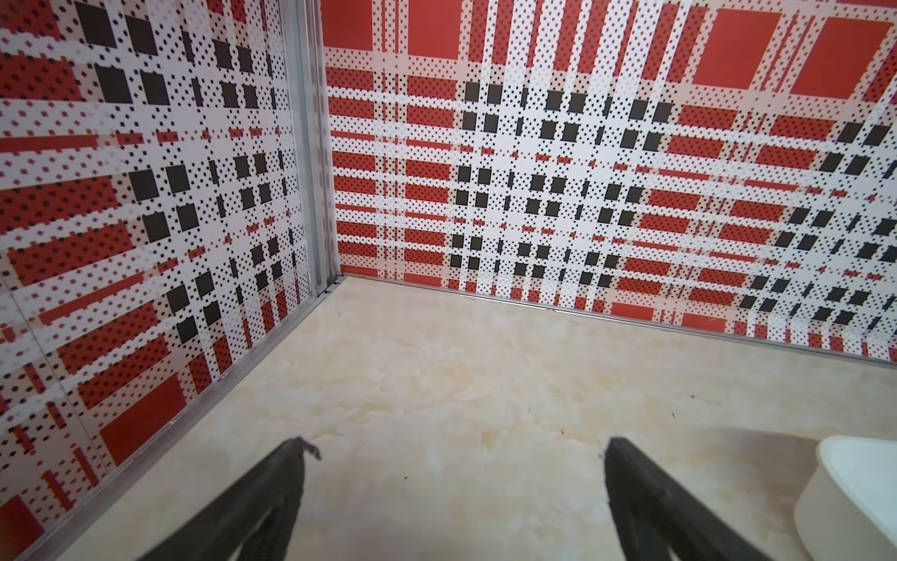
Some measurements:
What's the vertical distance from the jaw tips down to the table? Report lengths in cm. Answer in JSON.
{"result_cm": 14.8}
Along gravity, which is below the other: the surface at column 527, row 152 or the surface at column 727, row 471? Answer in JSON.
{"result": "surface at column 727, row 471"}
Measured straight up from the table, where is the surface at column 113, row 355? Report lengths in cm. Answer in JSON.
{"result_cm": 5.3}
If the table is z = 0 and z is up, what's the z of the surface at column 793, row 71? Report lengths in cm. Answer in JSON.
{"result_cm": 32.0}
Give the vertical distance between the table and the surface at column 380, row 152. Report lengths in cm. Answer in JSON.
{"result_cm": 19.8}
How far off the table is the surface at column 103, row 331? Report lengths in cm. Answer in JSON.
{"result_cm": 7.6}
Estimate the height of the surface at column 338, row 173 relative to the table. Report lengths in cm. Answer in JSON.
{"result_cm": 16.4}
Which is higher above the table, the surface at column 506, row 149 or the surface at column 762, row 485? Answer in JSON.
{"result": "surface at column 506, row 149"}
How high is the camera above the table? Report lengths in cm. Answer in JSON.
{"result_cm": 23.2}
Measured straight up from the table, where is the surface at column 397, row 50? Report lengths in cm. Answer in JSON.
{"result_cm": 32.2}
